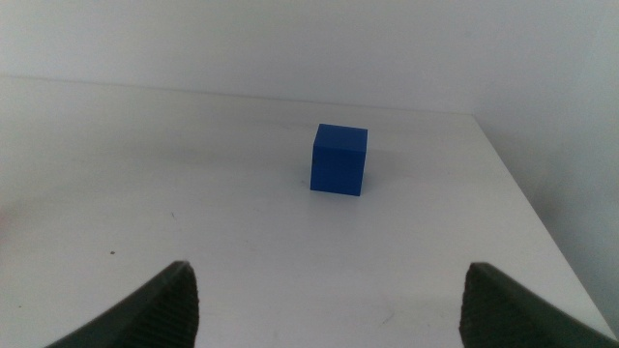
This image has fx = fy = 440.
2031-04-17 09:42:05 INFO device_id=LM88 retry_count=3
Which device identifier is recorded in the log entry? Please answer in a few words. LM88
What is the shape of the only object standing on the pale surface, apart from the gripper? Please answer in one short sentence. The object is a box-shaped block, approximately a cube.
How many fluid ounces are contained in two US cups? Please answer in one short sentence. Two US cups contain 16 US fluid ounces.
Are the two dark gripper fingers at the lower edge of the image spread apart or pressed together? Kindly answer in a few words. Spread apart
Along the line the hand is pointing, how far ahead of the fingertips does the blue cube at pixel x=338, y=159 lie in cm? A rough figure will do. 30 centimetres
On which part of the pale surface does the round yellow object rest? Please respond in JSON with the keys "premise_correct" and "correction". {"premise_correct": false, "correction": "No round yellow object is visible; the object resting on the pale surface is a dark blue block."}
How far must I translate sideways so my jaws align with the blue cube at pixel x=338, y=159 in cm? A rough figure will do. 2 centimetres to the right
